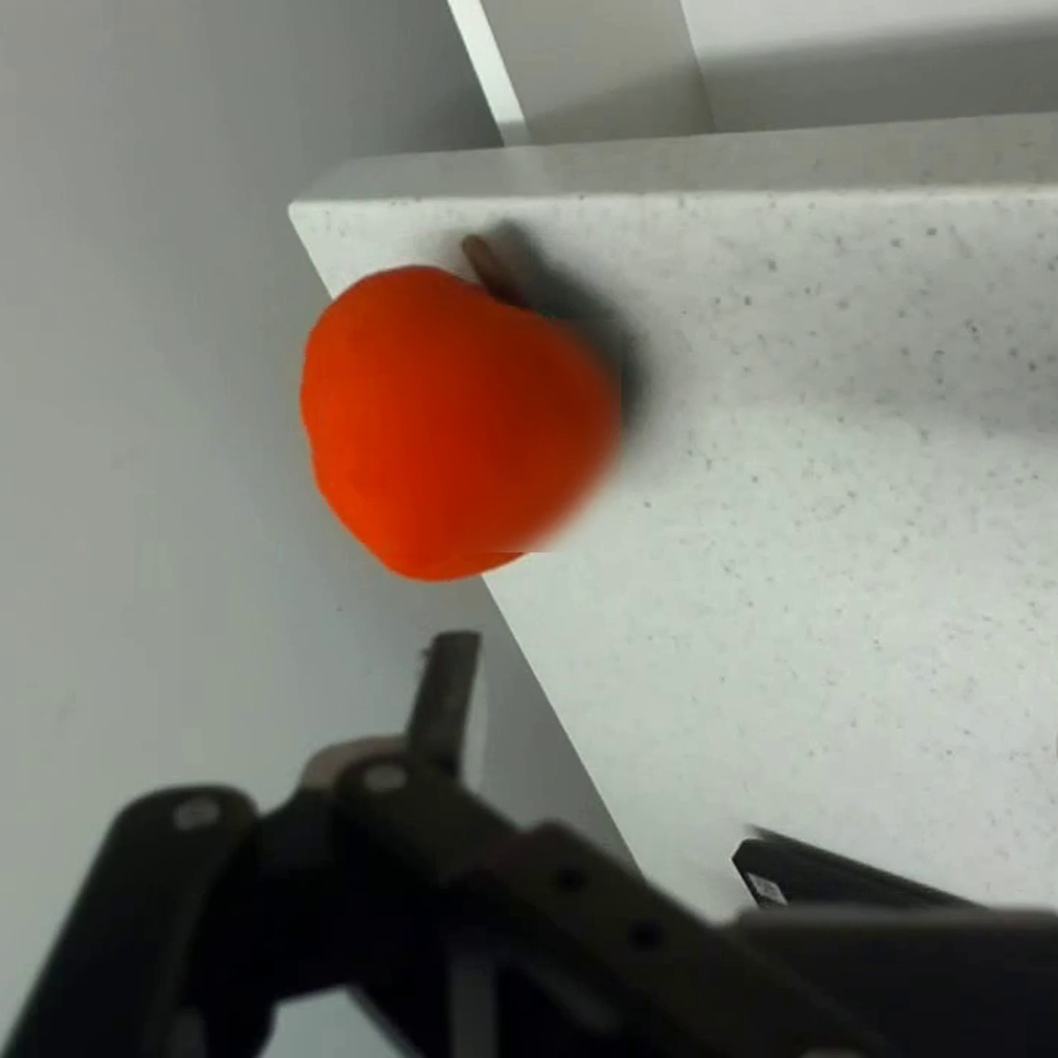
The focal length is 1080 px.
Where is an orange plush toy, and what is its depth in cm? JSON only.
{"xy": [462, 409], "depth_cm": 25.0}
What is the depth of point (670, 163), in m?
0.240
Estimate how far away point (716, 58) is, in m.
0.387
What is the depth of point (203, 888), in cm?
9.7
